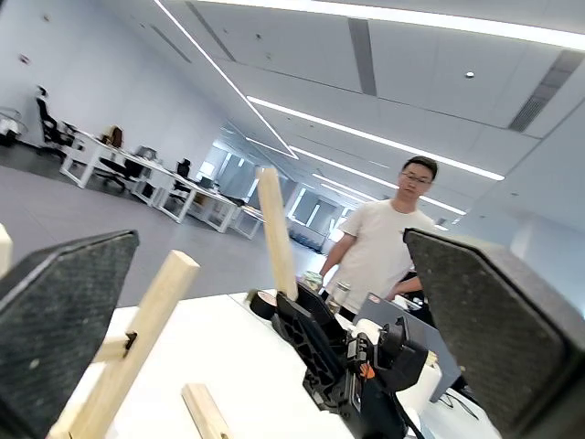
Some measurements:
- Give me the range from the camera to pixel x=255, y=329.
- approximately 76.9 cm
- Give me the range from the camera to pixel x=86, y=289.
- approximately 7.0 cm
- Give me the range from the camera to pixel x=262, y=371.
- approximately 60.1 cm
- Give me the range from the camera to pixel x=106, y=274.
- approximately 7.8 cm
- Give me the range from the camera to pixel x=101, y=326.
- approximately 7.8 cm
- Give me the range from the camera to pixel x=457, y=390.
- approximately 113.0 cm
